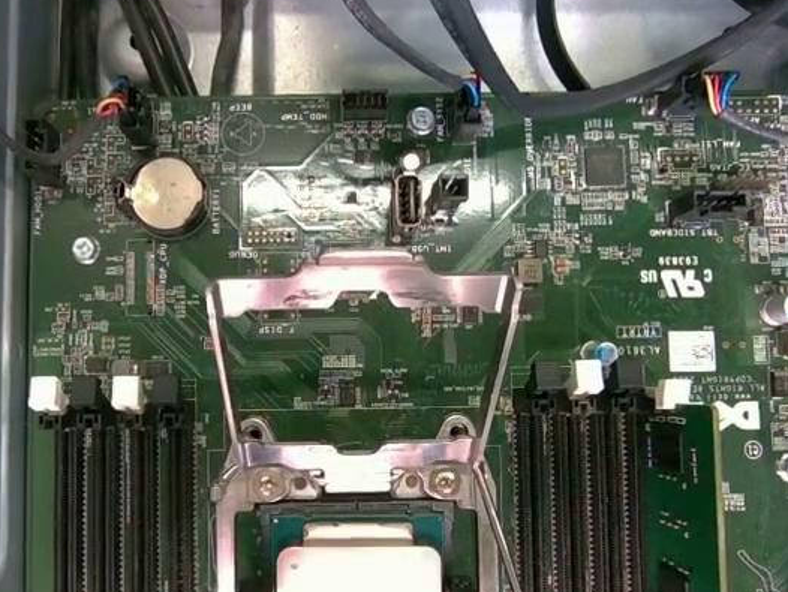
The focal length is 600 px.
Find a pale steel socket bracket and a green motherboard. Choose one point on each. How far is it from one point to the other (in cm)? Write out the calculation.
Pale steel socket bracket: at (268, 472), depth ≈ 15.7 cm
Green motherboard: at (647, 230), depth ≈ 16.6 cm
Gap in the image plane ≈ 12.5 cm
Depth gap = 16.6 − 15.7 = 0.9 cm
Total distance = √(gap in the image plane² + depth gap²) = √(12.5² + 0.9²) = 12.5 cm
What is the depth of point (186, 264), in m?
0.166
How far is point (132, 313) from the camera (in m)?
0.165
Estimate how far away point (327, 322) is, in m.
0.165
